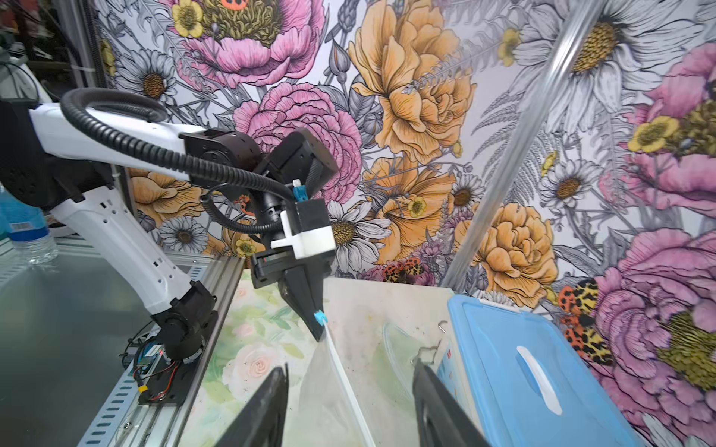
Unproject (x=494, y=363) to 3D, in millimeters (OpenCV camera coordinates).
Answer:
(243, 205, 425)

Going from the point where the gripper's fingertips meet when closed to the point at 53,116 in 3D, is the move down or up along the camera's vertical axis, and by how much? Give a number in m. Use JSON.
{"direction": "up", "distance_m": 0.173}

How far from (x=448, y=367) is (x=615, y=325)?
12.42 inches

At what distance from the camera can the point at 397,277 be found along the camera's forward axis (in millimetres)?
880

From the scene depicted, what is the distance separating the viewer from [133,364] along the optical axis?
467 mm

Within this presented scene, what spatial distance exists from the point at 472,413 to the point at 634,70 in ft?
2.168

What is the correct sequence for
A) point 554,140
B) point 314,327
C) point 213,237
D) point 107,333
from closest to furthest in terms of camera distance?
point 314,327
point 107,333
point 554,140
point 213,237

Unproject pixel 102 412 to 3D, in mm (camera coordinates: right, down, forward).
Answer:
(-402, 269, 403)

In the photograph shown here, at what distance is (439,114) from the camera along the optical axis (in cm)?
64.1

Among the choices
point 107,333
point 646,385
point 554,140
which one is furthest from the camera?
point 554,140

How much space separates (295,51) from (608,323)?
31.79 inches

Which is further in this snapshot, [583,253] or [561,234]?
[561,234]

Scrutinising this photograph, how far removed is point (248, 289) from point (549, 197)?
799 millimetres

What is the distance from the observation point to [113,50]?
0.497m

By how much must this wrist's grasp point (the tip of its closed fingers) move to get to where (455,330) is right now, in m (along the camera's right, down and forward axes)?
(0.197, 0.122, 0.383)

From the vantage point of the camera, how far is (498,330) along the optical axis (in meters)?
0.491

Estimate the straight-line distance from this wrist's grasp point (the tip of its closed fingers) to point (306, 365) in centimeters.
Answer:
50.2

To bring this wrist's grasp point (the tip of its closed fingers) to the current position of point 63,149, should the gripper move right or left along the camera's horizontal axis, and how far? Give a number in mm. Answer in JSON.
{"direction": "left", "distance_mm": 341}

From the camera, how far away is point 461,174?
72.4 cm

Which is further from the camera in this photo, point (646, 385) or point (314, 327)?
point (646, 385)

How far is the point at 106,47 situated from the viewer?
1.619ft

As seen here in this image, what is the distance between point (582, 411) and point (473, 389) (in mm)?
173

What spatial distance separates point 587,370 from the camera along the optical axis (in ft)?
1.481

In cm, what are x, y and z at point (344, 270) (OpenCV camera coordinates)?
(-2.5, 11.7, 83.7)

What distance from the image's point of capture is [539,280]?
2.034 feet

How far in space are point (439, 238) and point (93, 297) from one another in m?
0.914

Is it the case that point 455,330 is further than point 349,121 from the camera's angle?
No
